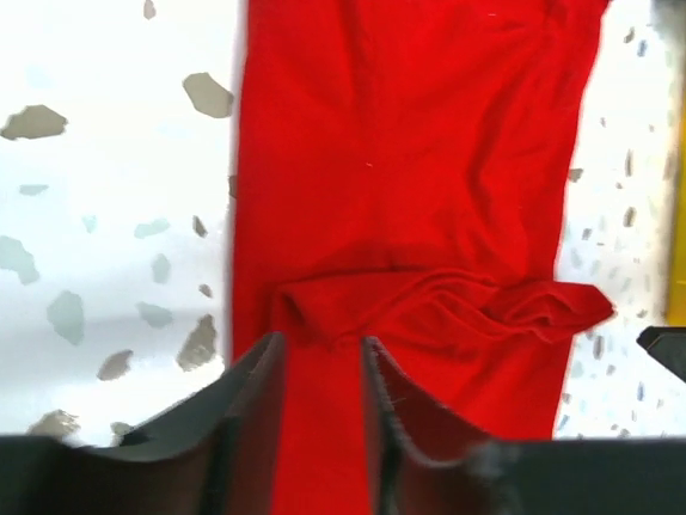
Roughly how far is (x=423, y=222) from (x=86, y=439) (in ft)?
0.576

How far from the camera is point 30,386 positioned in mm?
162

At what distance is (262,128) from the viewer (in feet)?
0.643

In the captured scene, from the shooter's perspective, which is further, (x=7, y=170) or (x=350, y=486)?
(x=350, y=486)

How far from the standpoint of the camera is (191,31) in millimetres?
182

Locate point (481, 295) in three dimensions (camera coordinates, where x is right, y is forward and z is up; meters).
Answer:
(0.075, 0.252, -0.021)

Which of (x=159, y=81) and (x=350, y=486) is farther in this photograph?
(x=350, y=486)

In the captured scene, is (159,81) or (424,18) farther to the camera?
(424,18)

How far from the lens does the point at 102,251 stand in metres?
0.171

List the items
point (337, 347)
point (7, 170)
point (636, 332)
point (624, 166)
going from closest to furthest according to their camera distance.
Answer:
1. point (7, 170)
2. point (337, 347)
3. point (624, 166)
4. point (636, 332)

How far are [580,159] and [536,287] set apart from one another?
131 millimetres

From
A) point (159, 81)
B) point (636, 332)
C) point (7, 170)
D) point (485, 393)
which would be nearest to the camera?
point (7, 170)

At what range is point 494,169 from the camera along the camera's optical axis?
0.893ft

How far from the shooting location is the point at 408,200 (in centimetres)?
23.3

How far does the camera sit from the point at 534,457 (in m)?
0.032

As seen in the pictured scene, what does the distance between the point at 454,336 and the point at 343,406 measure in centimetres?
7.3

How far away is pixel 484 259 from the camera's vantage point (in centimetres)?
26.4

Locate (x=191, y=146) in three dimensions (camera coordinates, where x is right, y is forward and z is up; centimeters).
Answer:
(-6.0, 18.6, 4.4)

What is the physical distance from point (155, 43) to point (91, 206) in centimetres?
6.5

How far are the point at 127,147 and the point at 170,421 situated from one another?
0.126 meters

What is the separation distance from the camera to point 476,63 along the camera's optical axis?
256mm

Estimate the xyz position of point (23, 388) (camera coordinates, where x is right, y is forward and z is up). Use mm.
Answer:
(-112, 161, -46)
